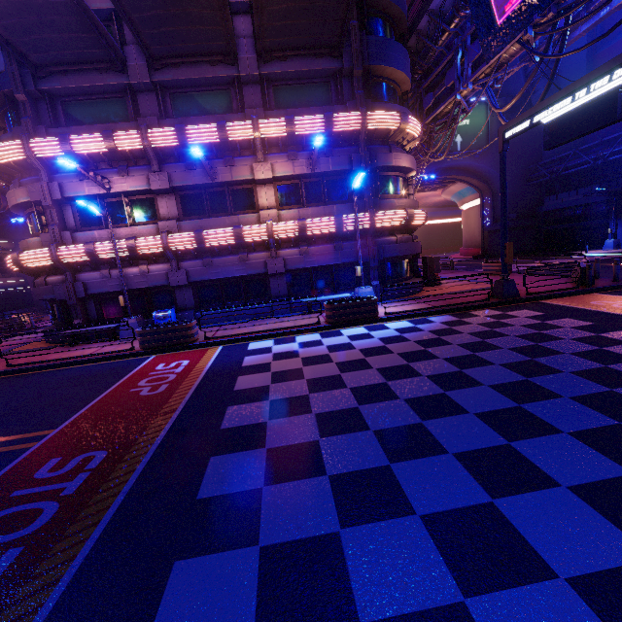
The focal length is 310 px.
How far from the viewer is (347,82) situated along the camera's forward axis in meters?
15.7

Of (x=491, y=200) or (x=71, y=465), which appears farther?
(x=491, y=200)

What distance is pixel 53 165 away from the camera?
14578mm

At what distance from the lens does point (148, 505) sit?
4.23 meters

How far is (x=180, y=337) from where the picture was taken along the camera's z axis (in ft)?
40.8

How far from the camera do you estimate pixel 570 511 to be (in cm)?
339

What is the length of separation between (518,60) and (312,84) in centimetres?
3562

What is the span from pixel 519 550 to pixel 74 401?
32.6ft

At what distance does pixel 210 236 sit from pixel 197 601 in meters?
14.1

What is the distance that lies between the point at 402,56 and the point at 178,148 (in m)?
12.5

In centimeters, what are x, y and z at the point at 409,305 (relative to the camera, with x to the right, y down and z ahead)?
(476, -26, 1499)

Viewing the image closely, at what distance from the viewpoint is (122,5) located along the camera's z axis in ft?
37.3

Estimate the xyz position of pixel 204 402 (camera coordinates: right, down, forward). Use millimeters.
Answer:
(-2497, 2155, 7297)

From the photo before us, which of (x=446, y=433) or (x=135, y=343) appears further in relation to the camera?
(x=135, y=343)

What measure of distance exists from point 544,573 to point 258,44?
18.9 meters

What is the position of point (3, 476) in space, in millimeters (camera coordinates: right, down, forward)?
(-5258, 2833, 5316)

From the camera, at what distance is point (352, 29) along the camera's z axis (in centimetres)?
1470

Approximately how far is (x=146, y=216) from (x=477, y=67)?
18.7 metres

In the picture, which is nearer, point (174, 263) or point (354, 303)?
point (354, 303)

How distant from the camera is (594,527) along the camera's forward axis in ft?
10.5

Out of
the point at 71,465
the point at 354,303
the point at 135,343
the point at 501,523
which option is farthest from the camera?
the point at 135,343

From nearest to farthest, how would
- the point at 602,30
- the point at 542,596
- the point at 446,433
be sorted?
the point at 542,596
the point at 446,433
the point at 602,30

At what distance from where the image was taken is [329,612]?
2.71 m
